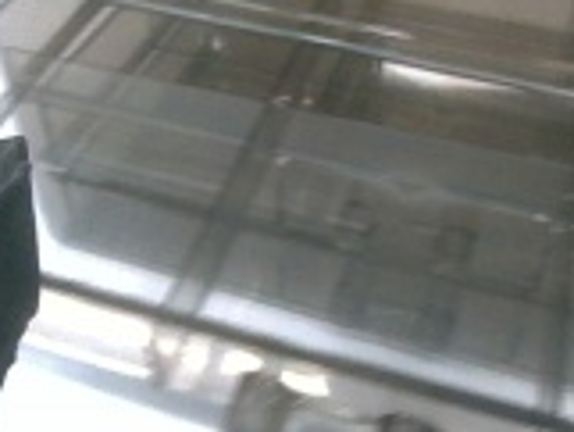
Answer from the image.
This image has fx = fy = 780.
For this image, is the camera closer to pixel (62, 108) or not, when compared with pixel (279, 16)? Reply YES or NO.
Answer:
NO
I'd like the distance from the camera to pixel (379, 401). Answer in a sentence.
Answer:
It's 131 mm away.
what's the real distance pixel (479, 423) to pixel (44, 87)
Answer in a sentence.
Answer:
They're about 143 mm apart.
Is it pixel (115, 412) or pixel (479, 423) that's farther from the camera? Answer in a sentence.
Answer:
It's pixel (115, 412).
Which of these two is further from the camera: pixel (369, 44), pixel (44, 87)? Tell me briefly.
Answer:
Pixel (44, 87), by depth.
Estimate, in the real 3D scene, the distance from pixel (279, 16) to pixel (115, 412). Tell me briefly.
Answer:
Looks like 122 mm.
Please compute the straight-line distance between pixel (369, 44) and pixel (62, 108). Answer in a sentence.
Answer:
They're about 89 mm apart.
